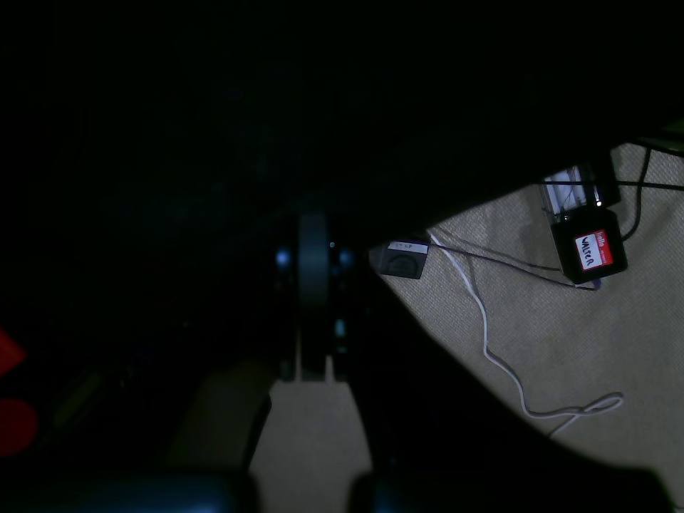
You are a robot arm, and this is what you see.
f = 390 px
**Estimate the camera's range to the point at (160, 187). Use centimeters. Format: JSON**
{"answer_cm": 12.7}

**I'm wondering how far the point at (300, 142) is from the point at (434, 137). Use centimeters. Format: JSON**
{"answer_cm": 4.0}

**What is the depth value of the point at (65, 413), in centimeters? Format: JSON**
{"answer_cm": 15.8}

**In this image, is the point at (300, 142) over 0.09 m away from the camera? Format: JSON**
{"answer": true}

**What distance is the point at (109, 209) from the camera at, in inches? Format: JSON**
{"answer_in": 5.2}

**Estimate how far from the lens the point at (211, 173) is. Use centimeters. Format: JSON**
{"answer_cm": 12.4}

